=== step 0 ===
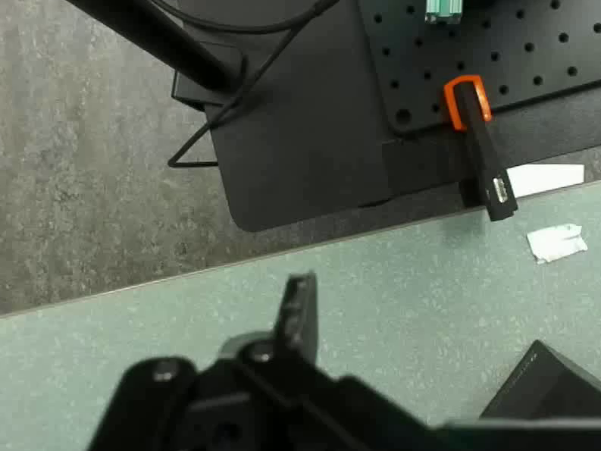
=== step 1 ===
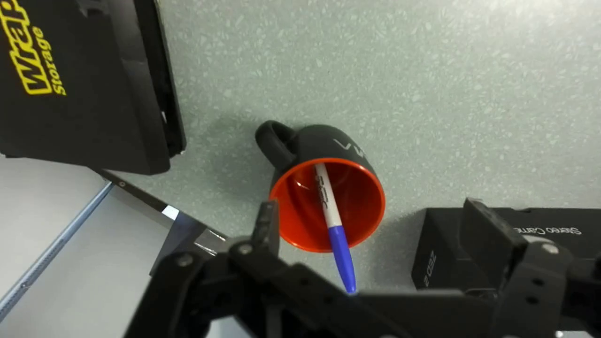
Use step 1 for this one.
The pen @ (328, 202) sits 11.2 in from the camera.
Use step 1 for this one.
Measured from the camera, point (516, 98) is 12.2 in away.
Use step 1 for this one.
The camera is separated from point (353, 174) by 12.8 in.
